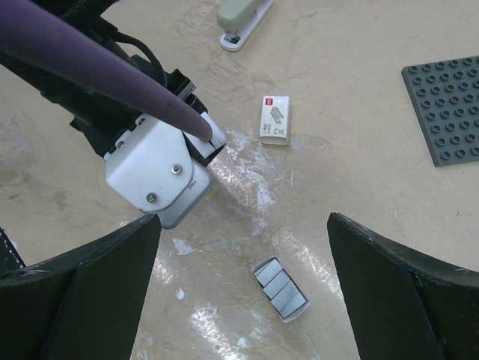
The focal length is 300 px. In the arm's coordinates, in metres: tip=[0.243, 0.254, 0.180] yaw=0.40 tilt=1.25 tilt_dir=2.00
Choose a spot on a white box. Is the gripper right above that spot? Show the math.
White box: pixel (275, 127)
Going straight down, the gripper lands at: (259, 260)
Offset right in the image ~ 0.021 m
Offset up in the image ~ 0.142 m
Image right, in the arm's axes = (cos(yaw), sin(yaw)) = (cos(0.40), sin(0.40)) = (0.921, 0.389)
Image up, in the arm's axes = (-sin(yaw), cos(yaw)) = (-0.389, 0.921)
Move = offset right * image right + offset up * image up = 0.021 * (0.921, 0.389) + 0.142 * (-0.389, 0.921) = (-0.036, 0.139) m
Goal = tip + move = (0.243, 0.254) + (-0.036, 0.139) = (0.207, 0.393) m
Distance to move = sqrt((-0.036)**2 + 0.139**2) = 0.144 m
Lined up (within 0.02 m)? 0.144 >= 0.02, so no
